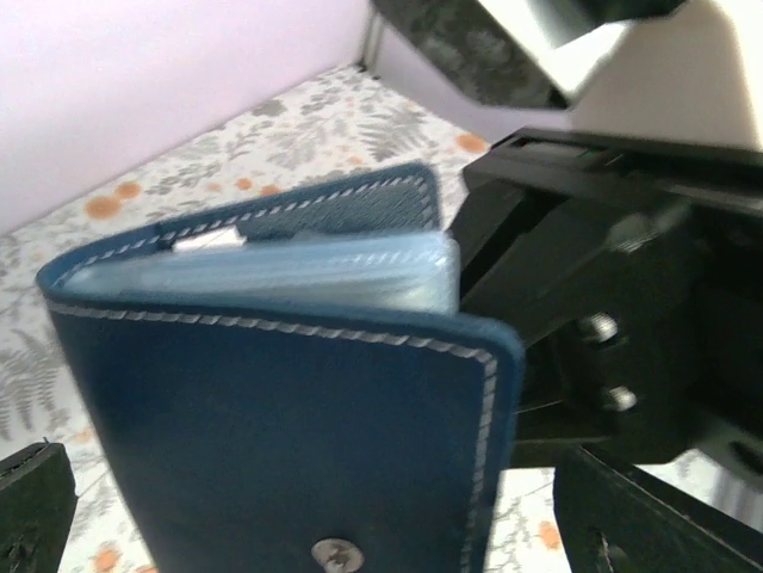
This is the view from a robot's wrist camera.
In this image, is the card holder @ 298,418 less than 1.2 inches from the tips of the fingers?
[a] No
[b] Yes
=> b
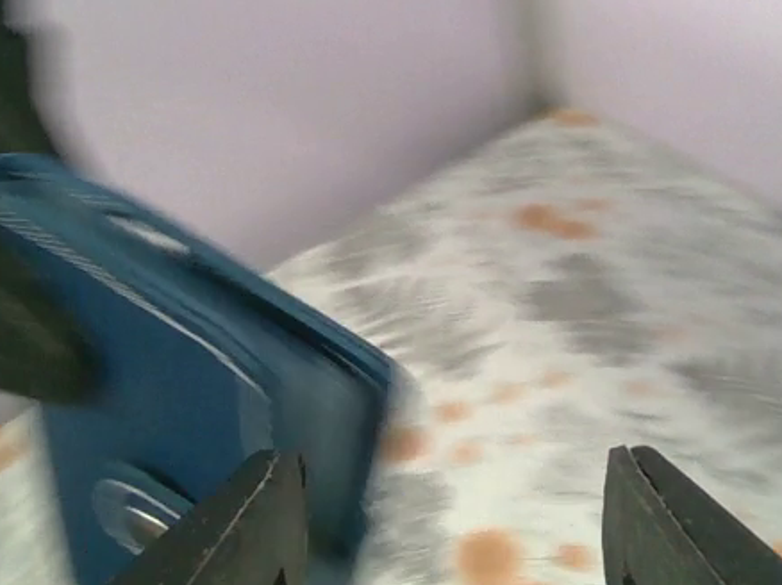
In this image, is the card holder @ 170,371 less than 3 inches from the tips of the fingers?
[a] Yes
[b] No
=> a
